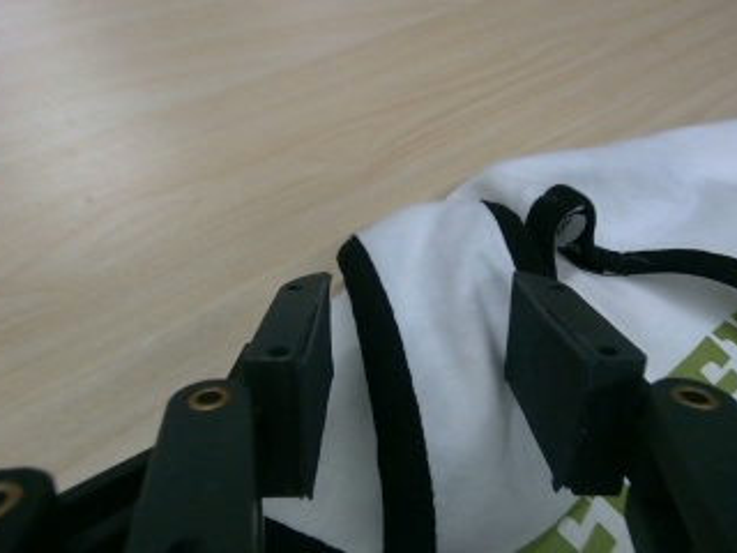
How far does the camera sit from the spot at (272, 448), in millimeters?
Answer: 76
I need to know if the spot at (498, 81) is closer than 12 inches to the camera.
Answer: Yes.
